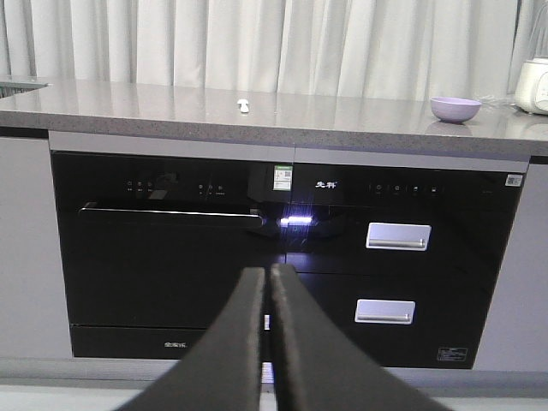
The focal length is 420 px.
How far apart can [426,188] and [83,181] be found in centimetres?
85.1

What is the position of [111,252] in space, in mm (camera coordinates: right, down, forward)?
(-394, 165, 1114)

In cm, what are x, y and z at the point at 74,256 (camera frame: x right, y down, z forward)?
(-48.8, 17.6, 111.4)

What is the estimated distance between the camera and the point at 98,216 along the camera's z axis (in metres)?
1.06

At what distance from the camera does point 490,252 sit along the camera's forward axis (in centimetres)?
112.1

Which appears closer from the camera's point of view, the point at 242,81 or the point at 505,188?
the point at 505,188

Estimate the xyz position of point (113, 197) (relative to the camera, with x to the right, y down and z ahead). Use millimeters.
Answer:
(-373, 22, 1065)

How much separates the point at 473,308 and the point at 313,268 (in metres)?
0.46

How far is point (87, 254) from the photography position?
1113mm

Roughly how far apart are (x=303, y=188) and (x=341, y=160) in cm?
11.7

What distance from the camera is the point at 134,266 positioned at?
113.1cm

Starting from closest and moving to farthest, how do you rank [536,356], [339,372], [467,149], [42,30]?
[339,372], [467,149], [536,356], [42,30]

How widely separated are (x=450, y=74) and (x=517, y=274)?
79.1cm

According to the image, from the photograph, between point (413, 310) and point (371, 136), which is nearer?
point (371, 136)

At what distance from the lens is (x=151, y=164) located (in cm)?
104.0

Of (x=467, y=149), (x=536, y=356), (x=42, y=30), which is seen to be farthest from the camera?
(x=42, y=30)

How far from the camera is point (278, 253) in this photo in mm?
1135

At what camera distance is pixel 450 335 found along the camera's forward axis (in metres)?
1.23

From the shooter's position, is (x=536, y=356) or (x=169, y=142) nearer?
(x=169, y=142)

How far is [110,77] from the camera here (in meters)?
1.59

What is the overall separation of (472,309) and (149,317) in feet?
2.93

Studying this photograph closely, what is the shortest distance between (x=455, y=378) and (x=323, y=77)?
3.554ft

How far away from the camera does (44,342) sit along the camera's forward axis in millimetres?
1214
